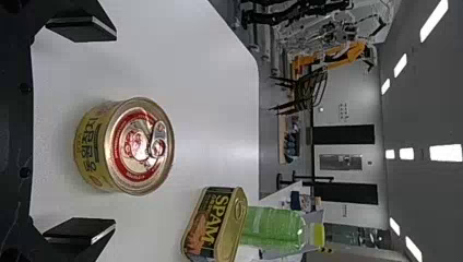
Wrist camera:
Give your best guess for how wide the round can at (125,141) is. Use cm. -> 7.8 cm
Of the rectangular can at (214,229) and the round can at (125,141), which sits deeper in the scene? -> the rectangular can
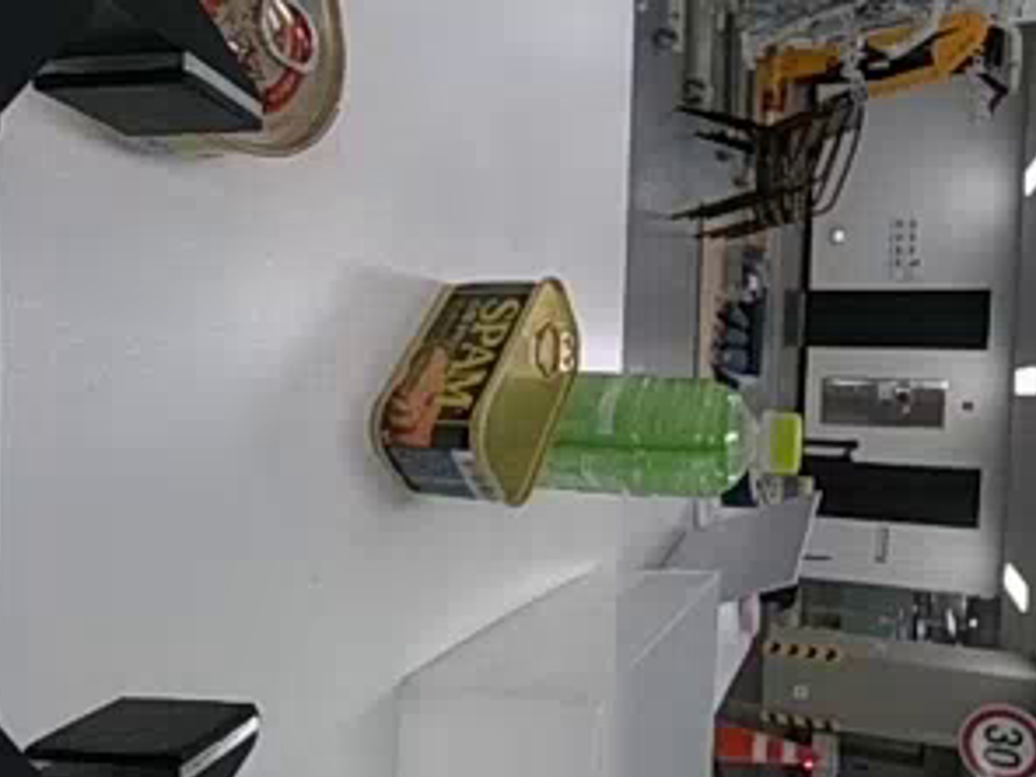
Give your best guess for how wide the rectangular can is. Use cm. -> 7.4 cm
